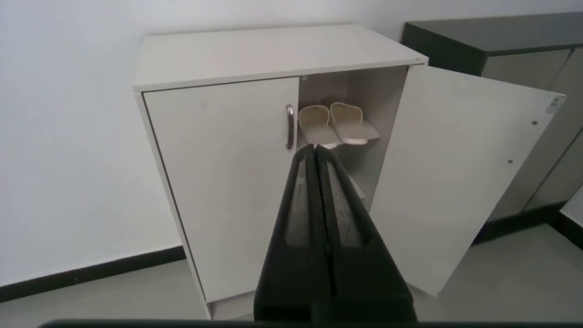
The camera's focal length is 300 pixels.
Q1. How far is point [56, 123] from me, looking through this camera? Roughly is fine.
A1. 646 mm

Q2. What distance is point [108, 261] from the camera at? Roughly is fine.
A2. 940 mm

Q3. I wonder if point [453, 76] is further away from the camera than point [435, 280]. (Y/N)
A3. N

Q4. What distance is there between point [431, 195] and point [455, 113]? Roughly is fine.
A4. 199 mm

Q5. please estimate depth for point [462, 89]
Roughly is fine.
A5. 515 mm

